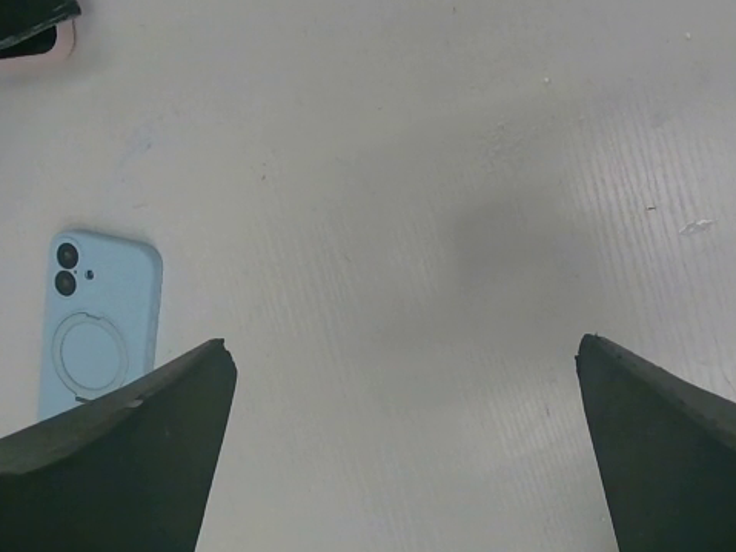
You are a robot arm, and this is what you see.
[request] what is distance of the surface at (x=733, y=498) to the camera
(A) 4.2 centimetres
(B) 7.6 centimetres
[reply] B
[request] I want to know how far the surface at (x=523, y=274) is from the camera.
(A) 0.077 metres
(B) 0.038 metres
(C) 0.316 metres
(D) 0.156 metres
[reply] C
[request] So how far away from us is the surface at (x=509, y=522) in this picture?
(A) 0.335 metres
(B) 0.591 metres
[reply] A
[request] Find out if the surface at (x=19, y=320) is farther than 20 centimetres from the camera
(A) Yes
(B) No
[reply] A
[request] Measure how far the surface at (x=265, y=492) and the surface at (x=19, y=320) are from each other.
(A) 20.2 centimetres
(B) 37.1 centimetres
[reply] A
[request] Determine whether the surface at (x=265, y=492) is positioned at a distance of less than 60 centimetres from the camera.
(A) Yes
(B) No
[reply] A
